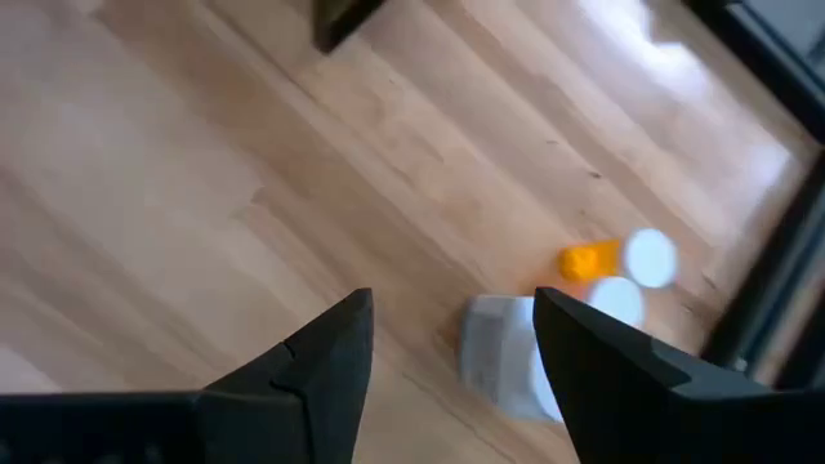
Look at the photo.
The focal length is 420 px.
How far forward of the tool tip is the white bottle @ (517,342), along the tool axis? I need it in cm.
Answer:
4.3cm.
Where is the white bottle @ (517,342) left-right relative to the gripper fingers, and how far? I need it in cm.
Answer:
2.7cm right.
